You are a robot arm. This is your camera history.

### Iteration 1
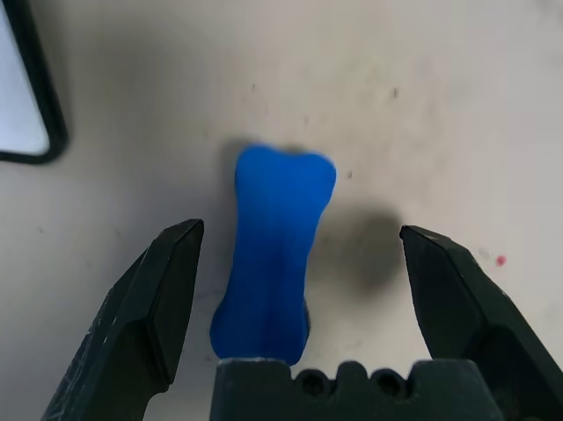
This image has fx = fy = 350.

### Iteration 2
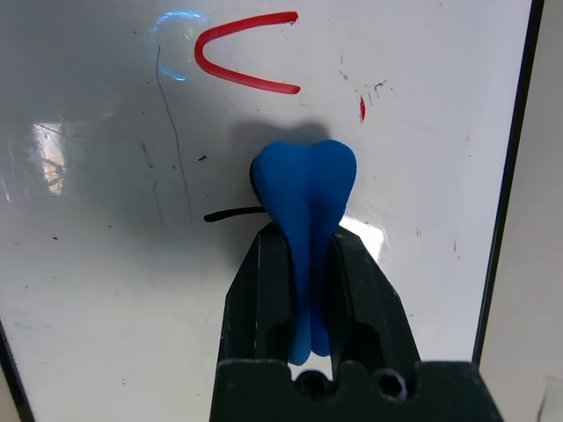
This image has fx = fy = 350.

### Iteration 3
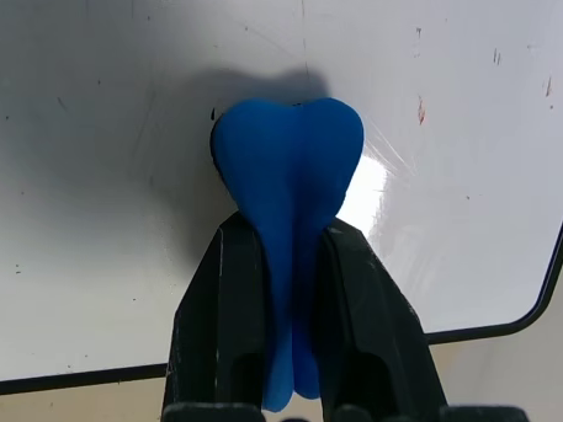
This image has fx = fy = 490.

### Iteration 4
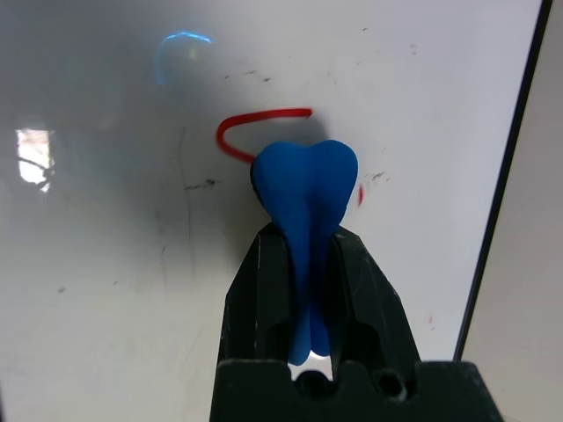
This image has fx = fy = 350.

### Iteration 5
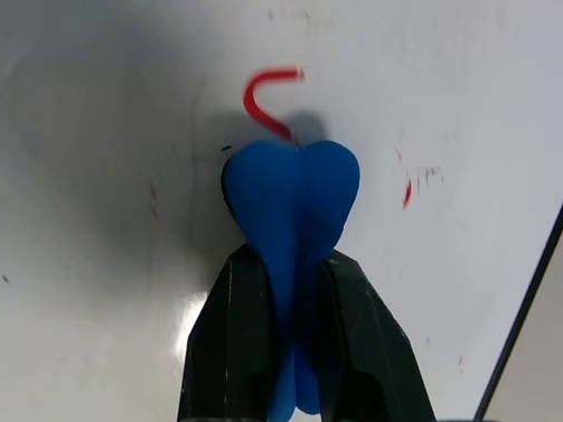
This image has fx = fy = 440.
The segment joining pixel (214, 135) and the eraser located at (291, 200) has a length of 2.9 cm.
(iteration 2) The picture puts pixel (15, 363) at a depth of 13.0 cm.
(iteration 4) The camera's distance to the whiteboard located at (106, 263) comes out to 12.9 cm.
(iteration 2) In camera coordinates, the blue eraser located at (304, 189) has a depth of 10.8 cm.
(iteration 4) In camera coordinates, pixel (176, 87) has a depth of 11.8 cm.
